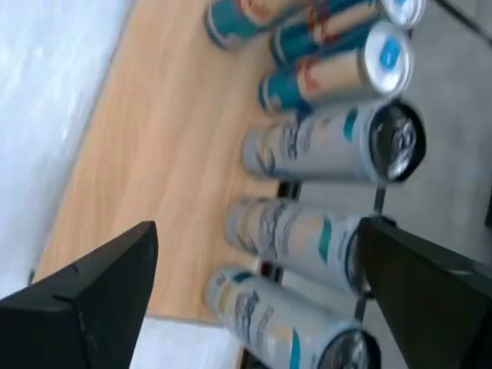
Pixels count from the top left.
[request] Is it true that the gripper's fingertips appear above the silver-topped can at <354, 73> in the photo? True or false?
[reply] False
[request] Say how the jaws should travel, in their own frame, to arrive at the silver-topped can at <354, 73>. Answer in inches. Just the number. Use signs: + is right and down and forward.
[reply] [+3, -2, +6]
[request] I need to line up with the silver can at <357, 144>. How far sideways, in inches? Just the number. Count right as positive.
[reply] +3
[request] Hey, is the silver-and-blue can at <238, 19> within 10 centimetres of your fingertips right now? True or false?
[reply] False
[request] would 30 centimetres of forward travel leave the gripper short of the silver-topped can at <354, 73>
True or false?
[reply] False
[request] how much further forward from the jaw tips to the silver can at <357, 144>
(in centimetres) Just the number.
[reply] 11
